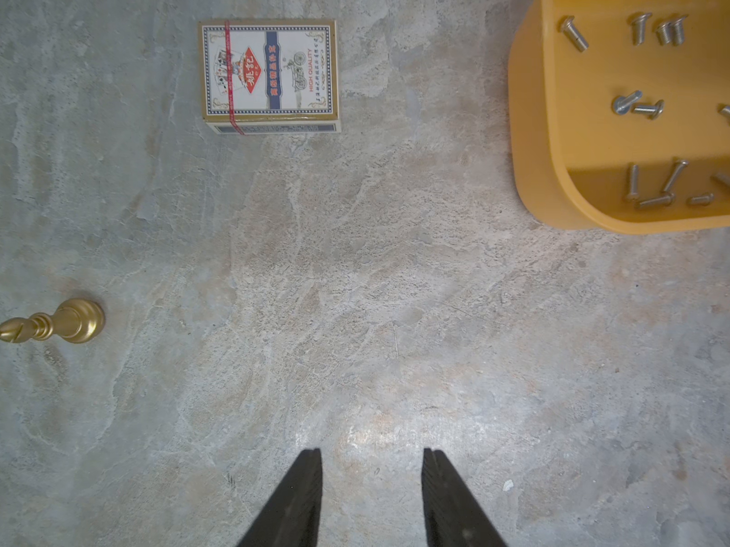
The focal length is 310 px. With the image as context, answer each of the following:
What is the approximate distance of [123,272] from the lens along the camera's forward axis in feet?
0.724

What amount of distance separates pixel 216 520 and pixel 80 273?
0.192 m

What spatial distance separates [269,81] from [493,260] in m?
0.188

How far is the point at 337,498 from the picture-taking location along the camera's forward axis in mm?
222

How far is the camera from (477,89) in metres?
0.219

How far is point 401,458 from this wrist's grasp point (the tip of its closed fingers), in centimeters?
15.0

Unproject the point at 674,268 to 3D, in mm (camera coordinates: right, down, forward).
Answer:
(229, -4, 220)

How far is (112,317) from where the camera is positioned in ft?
0.724

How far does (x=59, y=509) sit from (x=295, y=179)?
281mm

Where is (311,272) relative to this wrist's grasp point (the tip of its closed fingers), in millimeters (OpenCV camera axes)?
(-41, -54, 128)

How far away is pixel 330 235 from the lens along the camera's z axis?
0.723 feet

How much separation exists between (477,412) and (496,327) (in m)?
0.061

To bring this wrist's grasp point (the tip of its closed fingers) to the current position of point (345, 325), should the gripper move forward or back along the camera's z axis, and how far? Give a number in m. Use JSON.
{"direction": "forward", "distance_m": 0.128}

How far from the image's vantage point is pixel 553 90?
156 mm

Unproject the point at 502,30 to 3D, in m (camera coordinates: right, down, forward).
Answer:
(0.097, -0.160, 0.219)

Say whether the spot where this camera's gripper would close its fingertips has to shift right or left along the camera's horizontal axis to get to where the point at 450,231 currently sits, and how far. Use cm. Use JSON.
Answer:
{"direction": "right", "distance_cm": 5.9}

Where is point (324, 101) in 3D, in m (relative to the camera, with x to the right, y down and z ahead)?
(-0.026, -0.103, 0.202)

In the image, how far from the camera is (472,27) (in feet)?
0.719

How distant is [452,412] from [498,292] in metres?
0.090

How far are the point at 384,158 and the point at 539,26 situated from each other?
0.348ft

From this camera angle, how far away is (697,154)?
216 mm

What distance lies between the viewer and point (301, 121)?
204 millimetres
